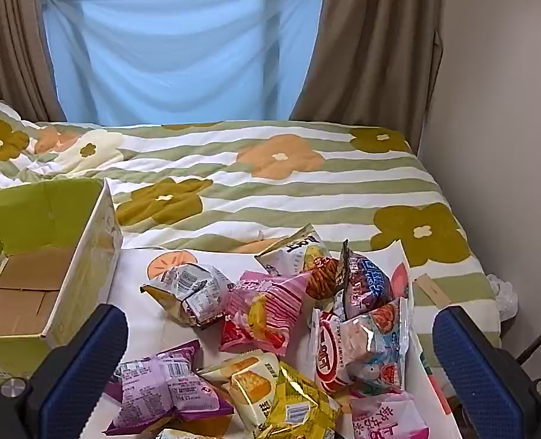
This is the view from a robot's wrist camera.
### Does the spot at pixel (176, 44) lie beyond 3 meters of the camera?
no

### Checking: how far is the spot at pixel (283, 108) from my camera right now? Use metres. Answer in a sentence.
The spot at pixel (283, 108) has a depth from the camera of 1.59 meters.

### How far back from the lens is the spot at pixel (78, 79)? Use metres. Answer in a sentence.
The z-distance from the camera to the spot at pixel (78, 79) is 1.45 meters.

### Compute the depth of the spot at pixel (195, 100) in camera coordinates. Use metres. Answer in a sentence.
The z-distance from the camera to the spot at pixel (195, 100) is 1.55 meters.

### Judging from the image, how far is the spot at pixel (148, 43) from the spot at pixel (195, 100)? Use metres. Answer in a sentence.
The 3D distance between the spot at pixel (148, 43) and the spot at pixel (195, 100) comes to 0.34 meters.

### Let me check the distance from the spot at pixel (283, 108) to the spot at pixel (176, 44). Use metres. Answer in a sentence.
The Euclidean distance from the spot at pixel (283, 108) to the spot at pixel (176, 44) measures 0.55 meters.

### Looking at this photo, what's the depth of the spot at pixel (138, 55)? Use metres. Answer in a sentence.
The distance from the camera to the spot at pixel (138, 55) comes out to 1.41 meters.

